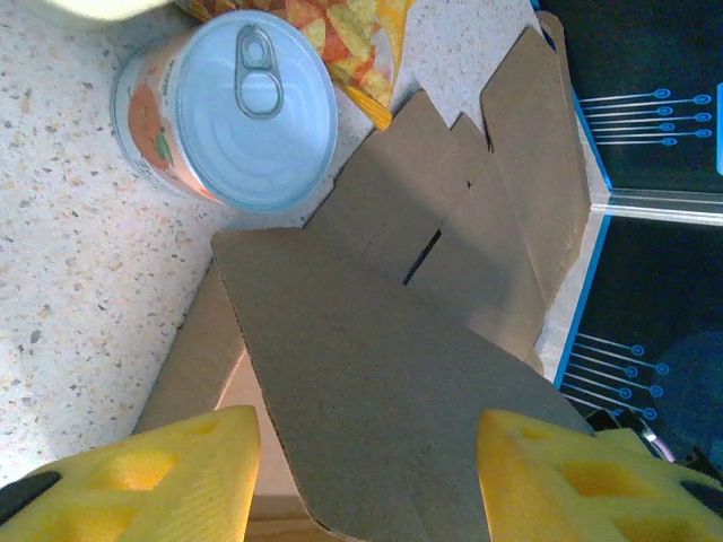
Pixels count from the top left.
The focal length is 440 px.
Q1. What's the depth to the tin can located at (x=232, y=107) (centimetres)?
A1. 16.2

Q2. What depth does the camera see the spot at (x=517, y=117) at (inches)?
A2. 17.4

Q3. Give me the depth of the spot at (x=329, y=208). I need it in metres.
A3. 0.284

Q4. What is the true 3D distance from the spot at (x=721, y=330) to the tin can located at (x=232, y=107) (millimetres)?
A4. 794

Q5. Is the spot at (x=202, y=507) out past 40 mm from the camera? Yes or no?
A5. Yes

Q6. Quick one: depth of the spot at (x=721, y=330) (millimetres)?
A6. 663

